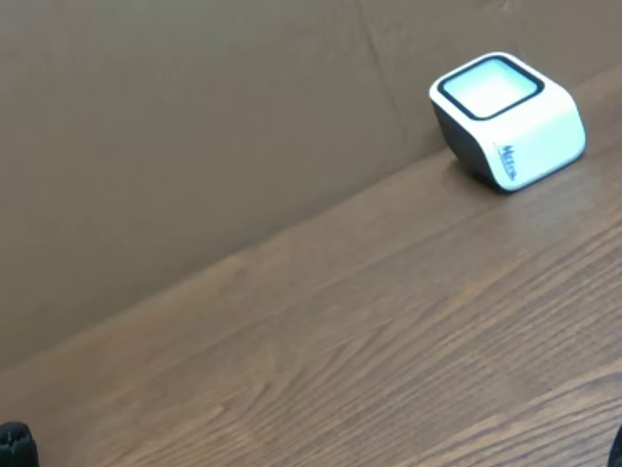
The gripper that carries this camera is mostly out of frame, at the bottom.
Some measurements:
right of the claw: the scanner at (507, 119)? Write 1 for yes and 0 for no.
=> 1
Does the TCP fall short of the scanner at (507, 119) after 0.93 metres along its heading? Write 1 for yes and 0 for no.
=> 0
